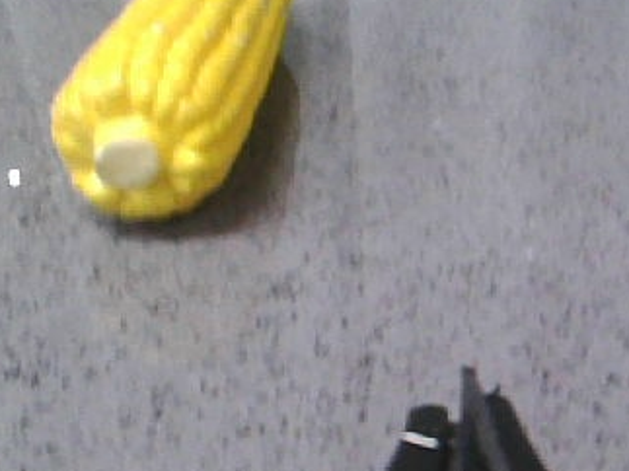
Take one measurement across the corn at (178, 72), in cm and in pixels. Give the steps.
Actual size ≈ 5.2 cm
Edge pixels: (117, 18), (250, 135)
Apparent size = sqrt((250 - 117)^2 + (135 - 18)^2) = 177 px
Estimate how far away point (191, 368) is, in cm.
21.9
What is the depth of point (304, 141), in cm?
31.3
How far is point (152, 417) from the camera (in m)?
0.205
